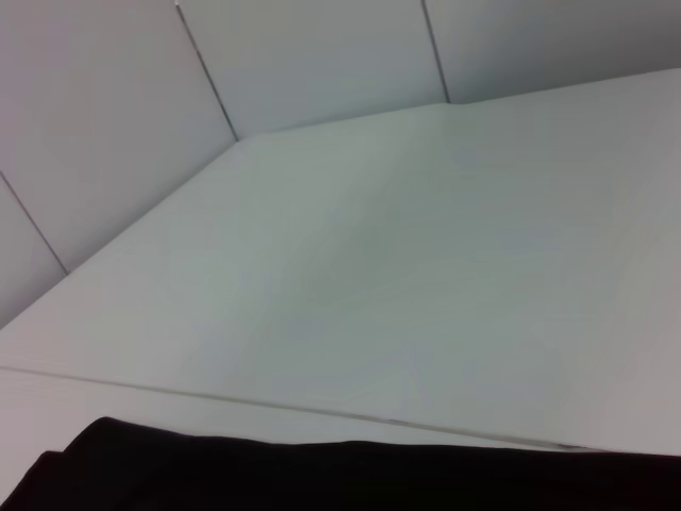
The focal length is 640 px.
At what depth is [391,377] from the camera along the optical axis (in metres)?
0.469

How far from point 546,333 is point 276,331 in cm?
23.6

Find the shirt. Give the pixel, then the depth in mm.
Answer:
(320,473), 411 mm

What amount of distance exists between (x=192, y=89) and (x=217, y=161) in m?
0.120

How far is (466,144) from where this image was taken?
784mm

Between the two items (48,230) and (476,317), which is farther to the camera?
(48,230)

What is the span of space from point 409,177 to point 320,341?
29.2 centimetres

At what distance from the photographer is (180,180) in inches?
41.14

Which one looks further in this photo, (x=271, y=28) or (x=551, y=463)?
(x=271, y=28)

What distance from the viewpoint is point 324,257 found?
663 mm

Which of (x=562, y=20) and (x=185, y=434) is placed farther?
(x=562, y=20)

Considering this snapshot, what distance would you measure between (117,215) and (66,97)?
179 mm

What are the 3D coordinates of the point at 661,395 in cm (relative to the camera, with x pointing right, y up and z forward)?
(18.1, -7.9, 37.5)

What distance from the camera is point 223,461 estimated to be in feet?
1.474

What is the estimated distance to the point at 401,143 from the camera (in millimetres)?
862

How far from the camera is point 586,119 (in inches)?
28.56

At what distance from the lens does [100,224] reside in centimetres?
94.2

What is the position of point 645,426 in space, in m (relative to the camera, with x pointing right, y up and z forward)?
(0.166, -0.094, 0.361)
